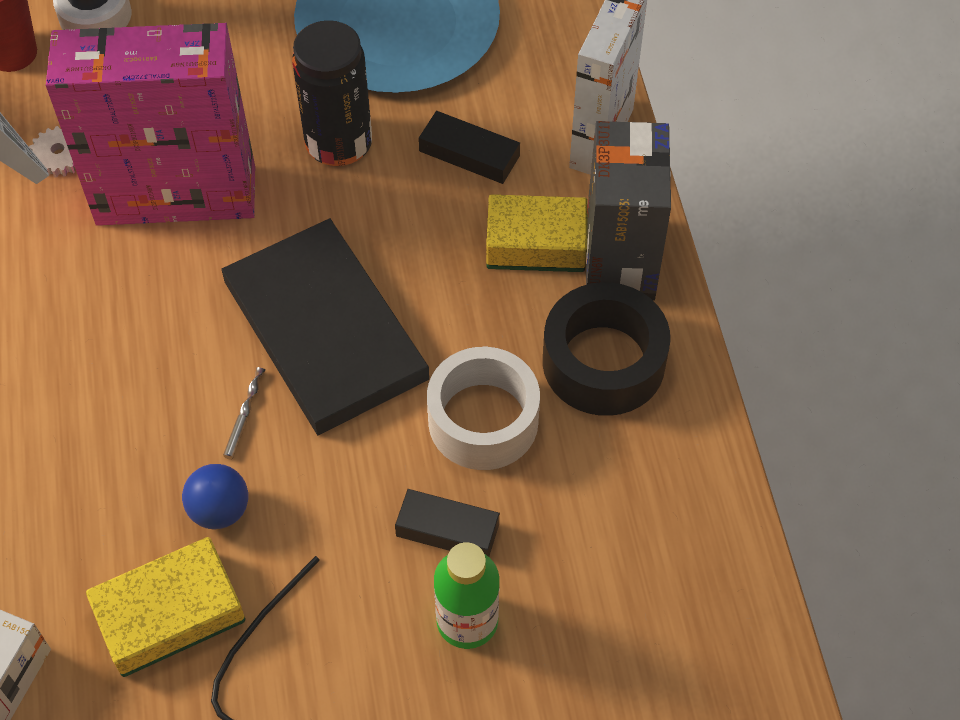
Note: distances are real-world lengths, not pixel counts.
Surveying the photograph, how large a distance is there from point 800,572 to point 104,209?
112.5 centimetres

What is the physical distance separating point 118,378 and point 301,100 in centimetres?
31.7

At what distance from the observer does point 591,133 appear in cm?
152.4

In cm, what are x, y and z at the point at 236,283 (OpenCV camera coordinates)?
(-22.9, -7.2, 148.2)

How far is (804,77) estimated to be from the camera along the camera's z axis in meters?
2.631

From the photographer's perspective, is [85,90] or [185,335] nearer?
[85,90]

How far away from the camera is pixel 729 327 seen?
7.808 ft

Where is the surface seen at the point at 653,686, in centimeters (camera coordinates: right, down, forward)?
(14.4, 27.1, 130.8)

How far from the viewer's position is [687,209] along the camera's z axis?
8.176ft

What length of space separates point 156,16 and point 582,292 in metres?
0.587

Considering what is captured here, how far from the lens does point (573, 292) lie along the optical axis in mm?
1450

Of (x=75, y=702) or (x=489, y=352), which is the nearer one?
(x=75, y=702)

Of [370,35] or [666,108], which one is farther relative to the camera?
[666,108]

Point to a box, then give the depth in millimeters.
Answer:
(628, 204), 1374 millimeters

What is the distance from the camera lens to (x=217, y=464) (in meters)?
1.362

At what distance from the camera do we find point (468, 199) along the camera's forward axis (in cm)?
156.4

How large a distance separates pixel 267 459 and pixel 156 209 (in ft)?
0.949

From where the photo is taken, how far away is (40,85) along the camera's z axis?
1.639 m
